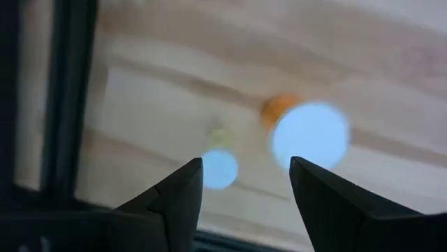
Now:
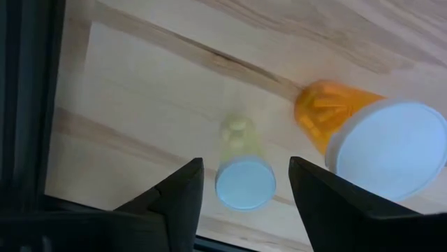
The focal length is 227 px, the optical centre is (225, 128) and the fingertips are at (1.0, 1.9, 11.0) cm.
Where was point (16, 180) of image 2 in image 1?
[57, 187]
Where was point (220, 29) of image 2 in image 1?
[201, 64]
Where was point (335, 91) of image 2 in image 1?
[287, 101]
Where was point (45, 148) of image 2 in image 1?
[77, 159]
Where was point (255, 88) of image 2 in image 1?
[229, 103]
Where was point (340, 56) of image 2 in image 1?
[291, 76]
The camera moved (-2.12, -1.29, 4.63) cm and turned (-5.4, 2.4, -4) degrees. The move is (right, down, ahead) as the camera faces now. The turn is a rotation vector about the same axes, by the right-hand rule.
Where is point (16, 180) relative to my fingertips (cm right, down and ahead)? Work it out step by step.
In image 1: (57, 187)
Lens distortion: small
With the camera's turn undone = (57, 187) rotated by (5.4, -2.4, 4) degrees = (42, 154)
Parallax in x = 42 − 16 = 26 px
Pixels from centre = 42 − 225 = -183 px
Depth = (focal length × move right − pixels from centre × move ahead) ÷ parallax = (227 × (-2.12) − (-183) × 4.63) ÷ 26 = (-481.24 − (-847.29)) ÷ 26 = 366.05 ÷ 26 = 14.1 cm
Right of the camera ≈ -13.2 cm
Down from the camera ≈ 3.3 cm
From the fingertips = (right, down, depth) − fingertips = (-13.2, 3.3, 14.1) − (1.0, 1.9, 11.0) = (-14.2, 1.4, 3.1) cm
Between the fingers? no
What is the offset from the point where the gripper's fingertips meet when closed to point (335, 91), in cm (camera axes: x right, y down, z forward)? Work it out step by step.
In image 1: (287, 101)
Lens distortion: small
With the camera's turn undone = (287, 101) rotated by (5.4, -2.4, 4) degrees = (280, 84)
Parallax in x = 280 − 335 = -55 px
Pixels from centre = 280 − 225 = 55 px
Depth = (focal length × move right − pixels from centre × move ahead) ÷ parallax = (227 × (-2.12) − 55 × 4.63) ÷ (-55) = (-481.24 − 254.65) ÷ (-55) = -735.89 ÷ (-55) = 13.4 cm
Right of the camera = (x − centre x) × depth ÷ focal length = (335 − 225) × 13.4 ÷ 227 = 6.5 cm
Down from the camera = (y − centre y) × depth ÷ focal length = (91 − 128) × 13.4 ÷ 227 = -2.2 cm
From the fingertips = (right, down, depth) − fingertips = (6.5, -2.2, 13.4) − (1.0, 1.9, 11.0) = (5.5, -4.1, 2.4) cm
Between the fingers? no
